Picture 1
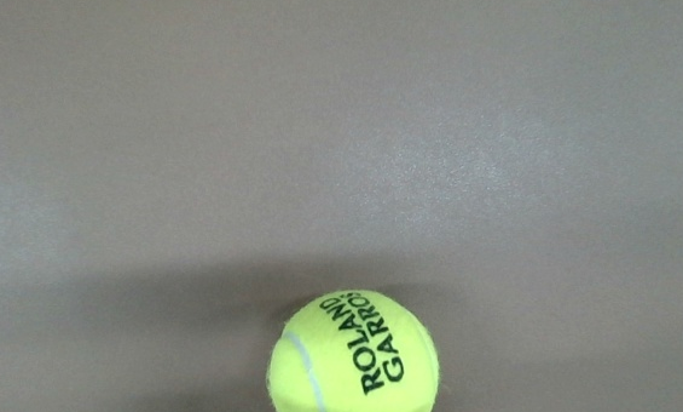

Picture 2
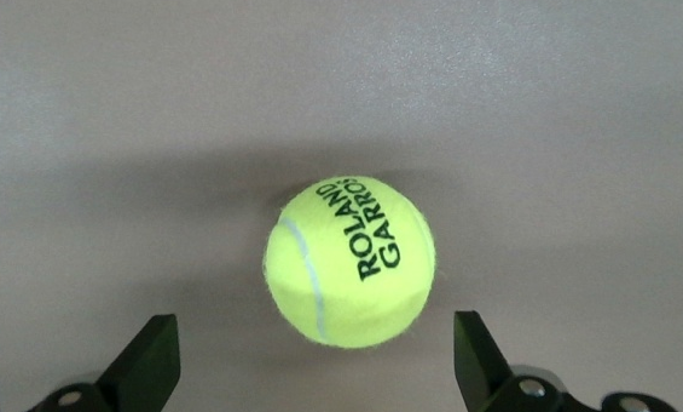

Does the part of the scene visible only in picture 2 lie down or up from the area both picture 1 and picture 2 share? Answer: down
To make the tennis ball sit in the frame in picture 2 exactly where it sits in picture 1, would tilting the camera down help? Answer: no
